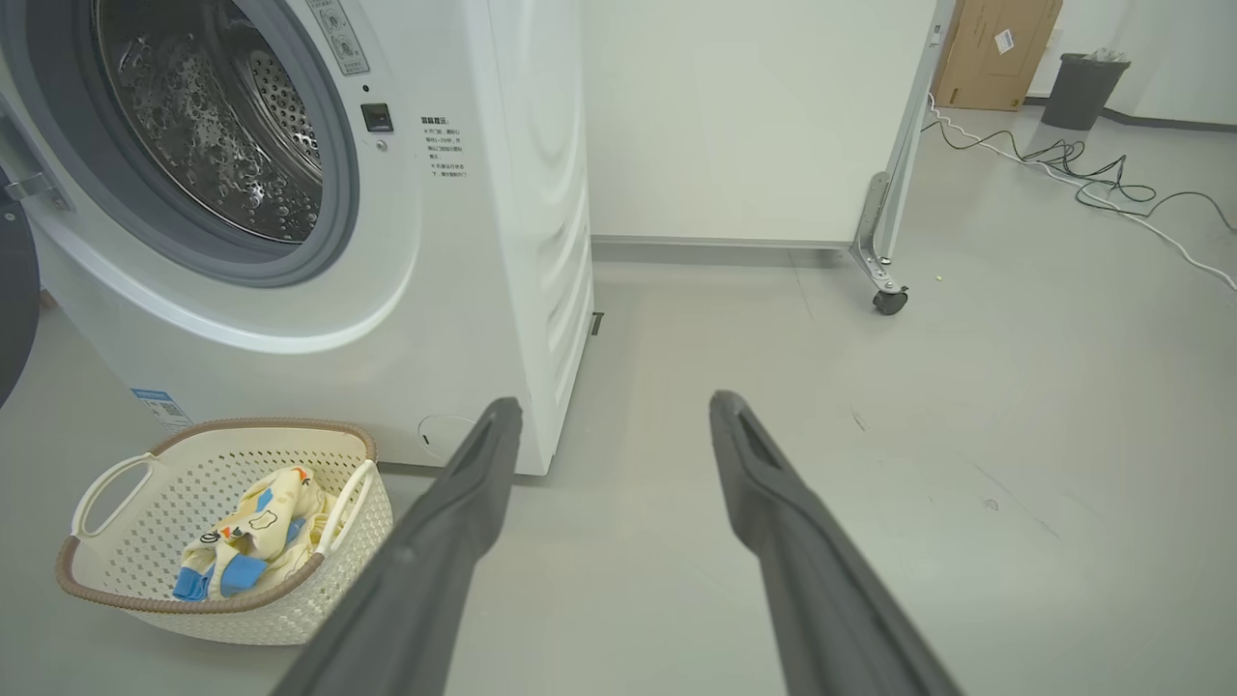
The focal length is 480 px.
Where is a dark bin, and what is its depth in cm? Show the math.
Position in the image: (1088, 78)
Edges: (1056, 82), (1107, 99)
Apparent size = √((1107 - 1056)² + (99 - 82)²) = 54 px
Real size ≈ 22.6 cm
Depth = focal length · real size / apparent size = 480 · 22.6 / 54 = 200.9 cm
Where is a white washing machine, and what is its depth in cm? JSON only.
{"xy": [341, 214], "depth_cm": 43.5}
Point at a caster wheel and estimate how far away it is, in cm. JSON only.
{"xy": [891, 301], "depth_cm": 93.7}
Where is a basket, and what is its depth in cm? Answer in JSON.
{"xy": [118, 564], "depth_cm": 47.7}
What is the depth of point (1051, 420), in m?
0.72
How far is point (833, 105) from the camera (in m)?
0.89
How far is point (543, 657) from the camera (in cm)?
48.7
